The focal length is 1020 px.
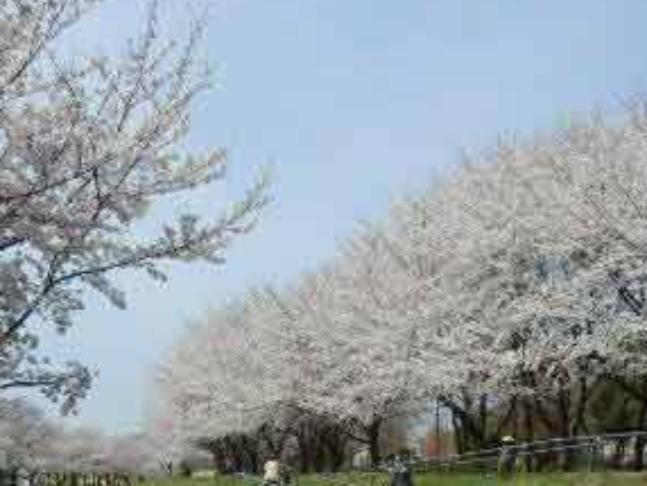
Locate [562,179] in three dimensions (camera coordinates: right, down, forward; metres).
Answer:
(7.00, -1.81, 30.79)

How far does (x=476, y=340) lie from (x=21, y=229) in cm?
2384

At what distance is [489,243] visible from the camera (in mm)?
32407

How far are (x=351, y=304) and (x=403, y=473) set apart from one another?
12.5 metres

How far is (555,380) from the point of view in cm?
3124

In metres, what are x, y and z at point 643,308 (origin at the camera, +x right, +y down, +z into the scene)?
(8.16, 1.71, 26.49)

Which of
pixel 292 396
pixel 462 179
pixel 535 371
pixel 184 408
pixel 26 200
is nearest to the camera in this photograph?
pixel 26 200

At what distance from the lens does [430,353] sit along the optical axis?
109ft

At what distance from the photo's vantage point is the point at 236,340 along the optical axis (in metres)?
61.4

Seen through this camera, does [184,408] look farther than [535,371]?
Yes

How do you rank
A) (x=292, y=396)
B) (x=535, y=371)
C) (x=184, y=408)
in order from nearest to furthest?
(x=535, y=371) < (x=292, y=396) < (x=184, y=408)

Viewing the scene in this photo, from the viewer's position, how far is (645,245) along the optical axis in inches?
1014

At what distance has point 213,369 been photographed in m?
63.5

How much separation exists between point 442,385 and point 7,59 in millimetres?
23493

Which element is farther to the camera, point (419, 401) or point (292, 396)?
point (292, 396)

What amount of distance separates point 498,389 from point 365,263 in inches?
421

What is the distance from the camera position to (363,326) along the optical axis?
127 feet

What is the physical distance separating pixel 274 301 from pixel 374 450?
1248 centimetres

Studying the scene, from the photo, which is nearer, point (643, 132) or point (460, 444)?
point (643, 132)

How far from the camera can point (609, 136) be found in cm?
3253

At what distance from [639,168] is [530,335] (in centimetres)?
564

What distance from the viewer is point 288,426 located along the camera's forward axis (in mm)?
55795

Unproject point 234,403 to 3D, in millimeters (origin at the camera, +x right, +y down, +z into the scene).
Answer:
(-4865, 8756, 55086)
